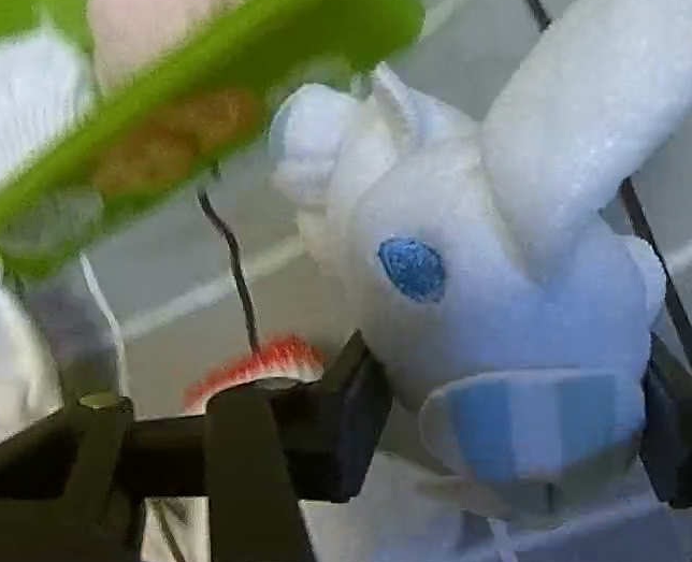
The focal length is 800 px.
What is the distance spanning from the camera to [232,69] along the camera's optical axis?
9.99 inches

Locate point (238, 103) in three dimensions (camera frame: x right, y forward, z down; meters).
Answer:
(-0.039, 0.274, -0.060)

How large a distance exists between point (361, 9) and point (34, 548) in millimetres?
212

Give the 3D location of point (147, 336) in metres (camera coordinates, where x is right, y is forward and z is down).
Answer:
(-0.081, 0.319, 0.024)

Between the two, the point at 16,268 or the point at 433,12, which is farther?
the point at 16,268

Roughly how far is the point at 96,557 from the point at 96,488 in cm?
1.5

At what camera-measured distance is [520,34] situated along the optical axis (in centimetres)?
23.9

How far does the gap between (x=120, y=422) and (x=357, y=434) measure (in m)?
0.03

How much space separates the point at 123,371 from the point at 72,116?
0.359ft

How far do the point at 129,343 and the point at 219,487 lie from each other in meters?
0.26

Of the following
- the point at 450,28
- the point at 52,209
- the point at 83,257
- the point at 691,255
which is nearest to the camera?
the point at 691,255

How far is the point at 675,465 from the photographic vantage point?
0.09 meters

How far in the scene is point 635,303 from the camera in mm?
109

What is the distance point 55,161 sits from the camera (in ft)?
0.89

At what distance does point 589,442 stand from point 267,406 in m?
0.05

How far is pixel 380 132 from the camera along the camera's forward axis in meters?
0.13

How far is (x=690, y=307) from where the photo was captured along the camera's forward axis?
197 mm

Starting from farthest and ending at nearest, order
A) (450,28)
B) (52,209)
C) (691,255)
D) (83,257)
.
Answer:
(83,257) → (52,209) → (450,28) → (691,255)

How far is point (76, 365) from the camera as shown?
0.34 meters

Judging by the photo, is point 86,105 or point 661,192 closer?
point 661,192

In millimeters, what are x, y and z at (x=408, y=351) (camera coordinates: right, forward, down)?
(9, 116, 10)

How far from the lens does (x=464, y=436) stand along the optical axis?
11.5cm

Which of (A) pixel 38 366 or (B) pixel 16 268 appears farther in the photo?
(B) pixel 16 268
